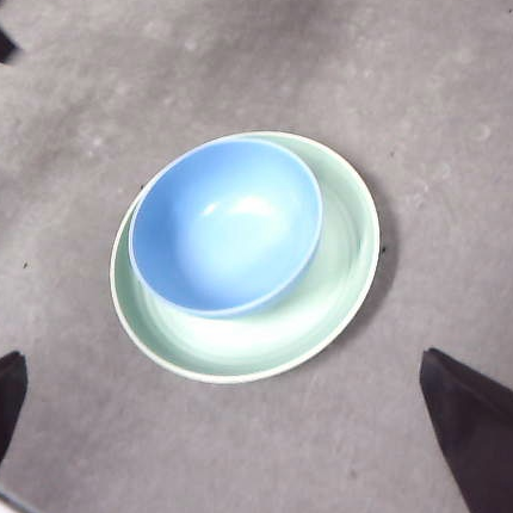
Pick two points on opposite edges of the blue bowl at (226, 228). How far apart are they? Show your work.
Actual size ≈ 13.3 cm
Opposite edges: (185, 309), (268, 142)
Apparent size = √((268 - 185)² + (309 - 142)²) = 186 px
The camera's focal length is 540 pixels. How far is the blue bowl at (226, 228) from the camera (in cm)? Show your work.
Distance from the camera = focal length · actual size / apparent size = 540 · 13.3 / 186 = 38.6 cm
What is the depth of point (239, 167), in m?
0.417
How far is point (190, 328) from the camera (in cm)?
39.5
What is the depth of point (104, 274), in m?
0.442
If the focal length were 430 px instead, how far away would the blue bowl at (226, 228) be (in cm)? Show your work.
Distance from the camera = focal length · actual size / apparent size = 430 · 13.3 / 186 = 30.7 cm
